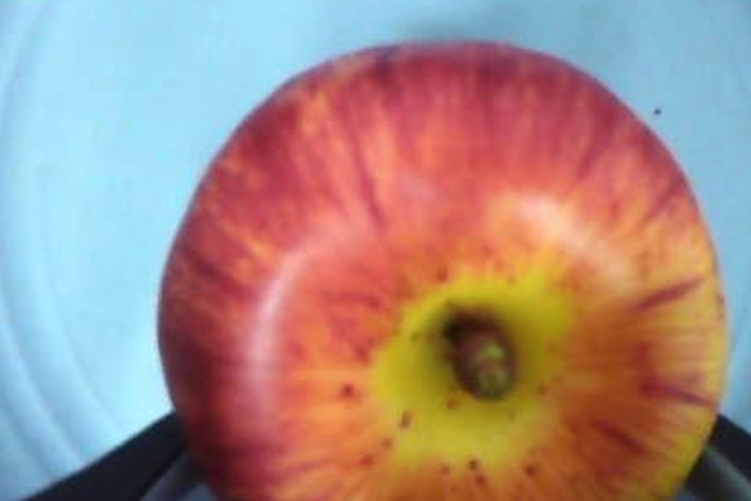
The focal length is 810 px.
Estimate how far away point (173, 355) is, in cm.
8.7
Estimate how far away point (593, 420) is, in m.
0.09
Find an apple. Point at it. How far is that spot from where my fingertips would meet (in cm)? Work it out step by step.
Where the fingertips would meet: at (449, 390), depth ≈ 13.4 cm
Apple: at (445, 330), depth ≈ 8.3 cm
Ahead = object depth - fingertip depth = 8.3 - 13.4 = -5.1 cm
Right of the fingertips ≈ 0.0 cm
Down from the fingertips ≈ -1.6 cm
Total distance = √(ahead² + right² + down²) = √((-5.1)² + 0.0² + (-1.6)²) = 5.3 cm
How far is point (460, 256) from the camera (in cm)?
8.1
